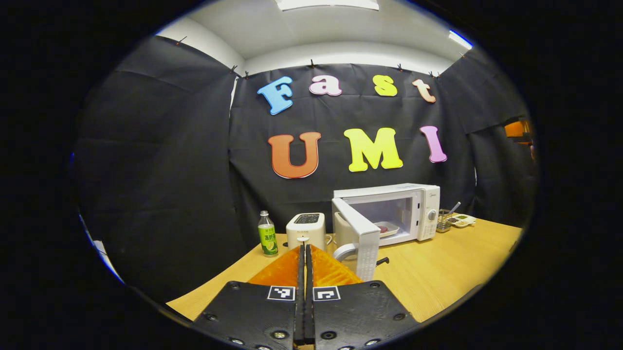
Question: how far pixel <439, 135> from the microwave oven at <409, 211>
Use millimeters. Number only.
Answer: 758

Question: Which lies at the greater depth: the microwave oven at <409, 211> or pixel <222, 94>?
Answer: pixel <222, 94>

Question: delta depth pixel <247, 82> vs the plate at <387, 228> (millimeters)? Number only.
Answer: 394

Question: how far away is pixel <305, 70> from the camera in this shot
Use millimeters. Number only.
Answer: 911

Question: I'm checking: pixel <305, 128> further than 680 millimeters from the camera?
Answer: Yes.

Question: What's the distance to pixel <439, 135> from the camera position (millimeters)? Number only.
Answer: 755

